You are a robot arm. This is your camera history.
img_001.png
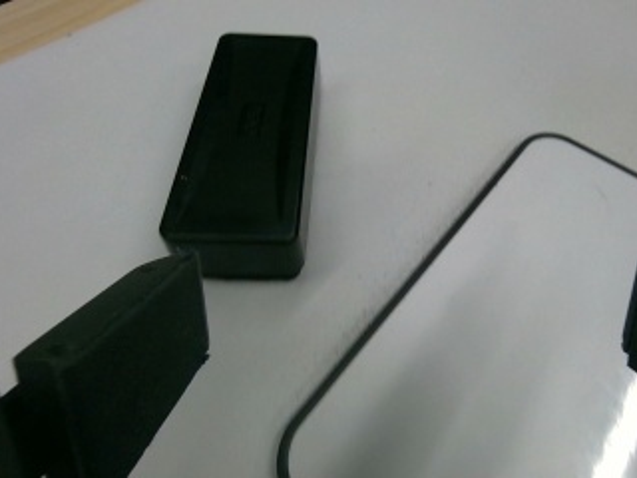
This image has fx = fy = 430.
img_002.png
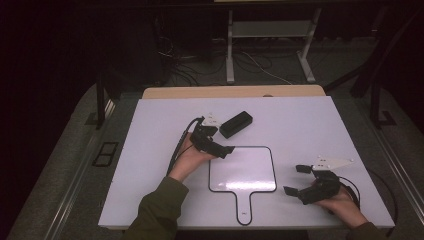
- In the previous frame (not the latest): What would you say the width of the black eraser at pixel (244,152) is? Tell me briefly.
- About 50mm, judging by the image.
